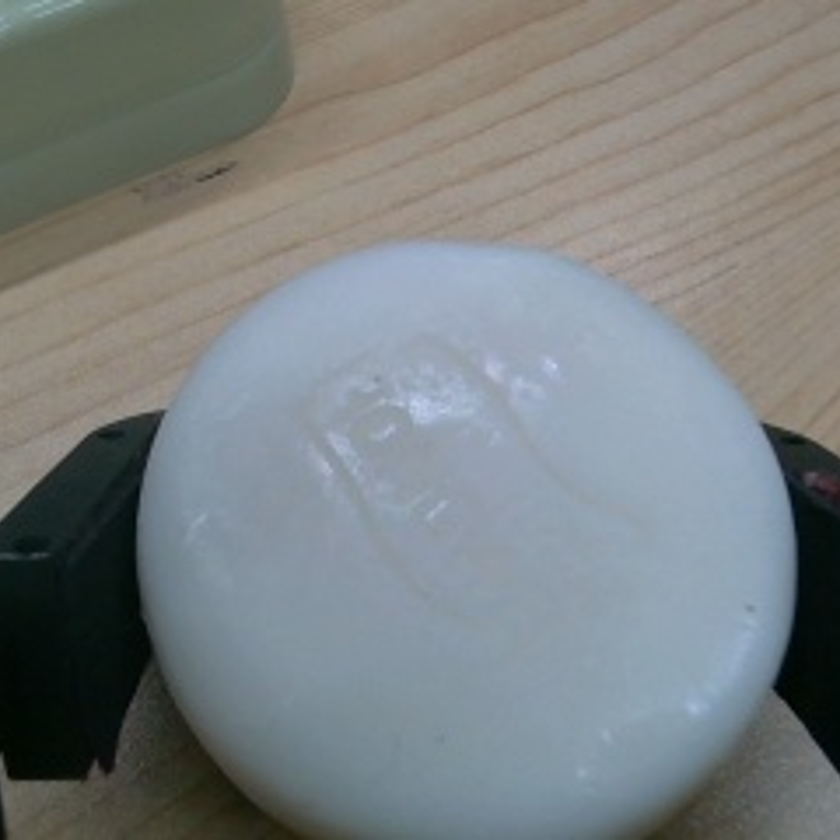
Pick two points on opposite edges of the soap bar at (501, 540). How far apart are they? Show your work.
Real size ≈ 6.0 cm
Endpoints: (141, 540), (792, 540)
Size in the image = 792 − 141 = 651 px
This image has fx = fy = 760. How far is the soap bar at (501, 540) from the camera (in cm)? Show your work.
Distance = focal length × real size ÷ size in the image = 760 × 6.0 ÷ 651 = 7.0 cm
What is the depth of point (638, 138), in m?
0.139
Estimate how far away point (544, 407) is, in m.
0.071
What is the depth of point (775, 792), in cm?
9.1
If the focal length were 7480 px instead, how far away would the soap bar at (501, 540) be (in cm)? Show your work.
Distance = focal length × real size ÷ size in the image = 7480 × 6.0 ÷ 651 = 68.9 cm
